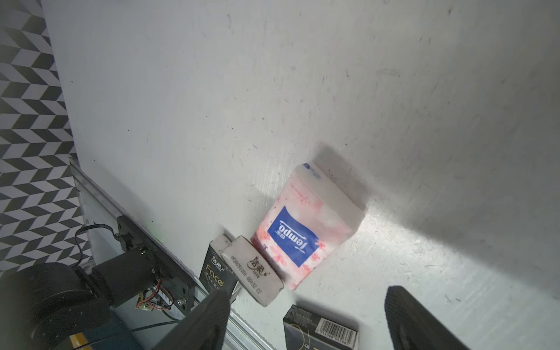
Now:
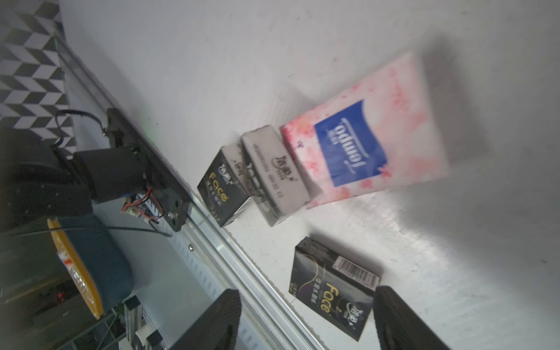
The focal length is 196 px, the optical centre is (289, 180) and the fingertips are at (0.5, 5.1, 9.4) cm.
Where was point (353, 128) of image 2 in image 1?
[288, 224]
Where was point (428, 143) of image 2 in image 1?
[331, 217]
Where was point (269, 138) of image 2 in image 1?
[242, 247]
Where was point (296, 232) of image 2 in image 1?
[285, 301]
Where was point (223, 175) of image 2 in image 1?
[216, 264]
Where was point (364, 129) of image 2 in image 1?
[295, 222]
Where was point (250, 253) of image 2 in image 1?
[253, 325]
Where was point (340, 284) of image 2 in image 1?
[323, 346]
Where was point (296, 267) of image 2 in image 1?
[288, 336]
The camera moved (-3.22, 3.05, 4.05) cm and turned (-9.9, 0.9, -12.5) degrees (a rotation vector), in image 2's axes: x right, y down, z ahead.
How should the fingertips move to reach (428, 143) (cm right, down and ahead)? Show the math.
In image 1: (331, 217)
Lens distortion: small
With the camera's turn undone = (331, 217) rotated by (9.9, -0.9, 12.5) degrees = (322, 191)
Shift in x = 322 − 428 = -106 px
Pixels from centre = 322 − 289 = 33 px
Depth = (focal length × move right − pixels from centre × move ahead) ÷ shift = (196 × (-3.22) − 33 × 4.05) ÷ (-106) = (-631.12 − 133.65) ÷ (-106) = -764.77 ÷ (-106) = 7.2 cm
Right of the camera = (x − centre x) × depth ÷ focal length = (428 − 289) × 7.2 ÷ 196 = 5.1 cm
Down from the camera = (y − centre y) × depth ÷ focal length = (143 − 180) × 7.2 ÷ 196 = -1.4 cm
Offset = (right, down, depth) − fingertips = (5.1, -1.4, 7.2) − (0.5, 5.1, 9.4) = (4.6, -6.5, -2.2) cm
Between the fingers? no
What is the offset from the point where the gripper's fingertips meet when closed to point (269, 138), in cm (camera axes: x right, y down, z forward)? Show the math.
In image 1: (242, 247)
Lens distortion: small, but non-square pixels can throw off triangulation
Estimated depth ≈ 11.4 cm
Right of the camera = (x − centre x) × depth ÷ focal length = (269 − 289) × 11.4 ÷ 196 = -1.2 cm
Down from the camera = (y − centre y) × depth ÷ focal length = (138 − 180) × 11.4 ÷ 196 = -2.4 cm
Offset = (right, down, depth) − fingertips = (-1.2, -2.4, 11.4) − (0.5, 5.1, 9.4) = (-1.7, -7.5, 2.0) cm
Between the fingers? no
